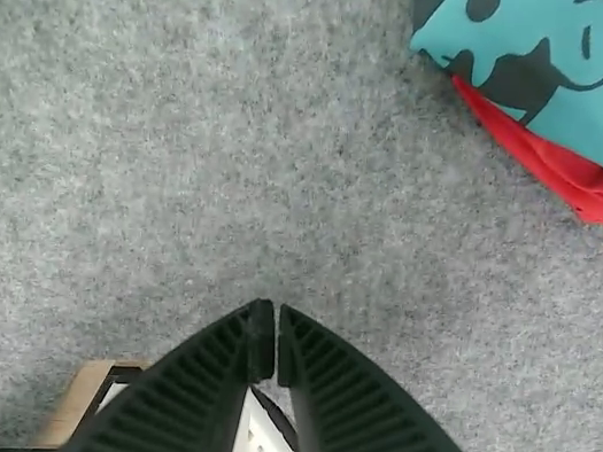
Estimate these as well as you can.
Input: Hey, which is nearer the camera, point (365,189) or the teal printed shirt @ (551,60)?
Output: The teal printed shirt @ (551,60)
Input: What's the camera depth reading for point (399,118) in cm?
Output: 20.6cm
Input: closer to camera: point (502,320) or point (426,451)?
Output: Point (426,451)
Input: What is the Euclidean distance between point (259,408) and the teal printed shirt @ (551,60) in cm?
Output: 19.0cm
